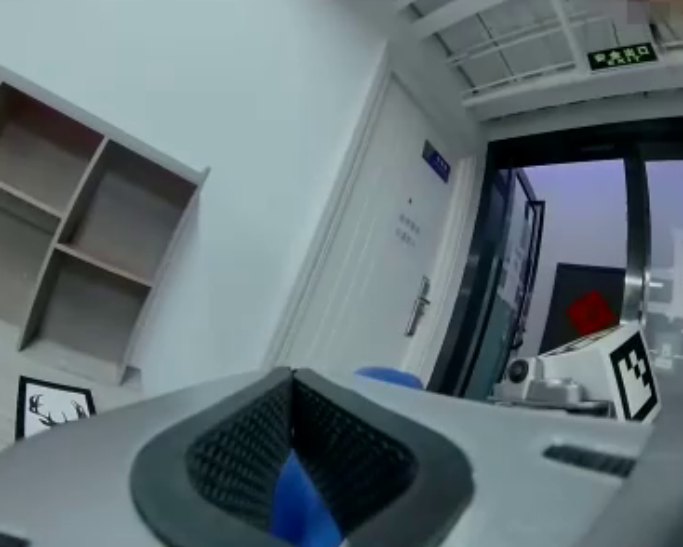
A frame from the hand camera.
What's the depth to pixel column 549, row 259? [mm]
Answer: The camera is 3518 millimetres from pixel column 549, row 259.
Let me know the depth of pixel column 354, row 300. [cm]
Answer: Looks like 126.1 centimetres.
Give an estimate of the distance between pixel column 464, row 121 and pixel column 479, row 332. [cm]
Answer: Somewhere around 144.1 centimetres.
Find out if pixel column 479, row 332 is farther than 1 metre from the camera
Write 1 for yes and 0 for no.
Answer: 1
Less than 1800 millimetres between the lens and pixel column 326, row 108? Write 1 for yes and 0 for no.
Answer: 1
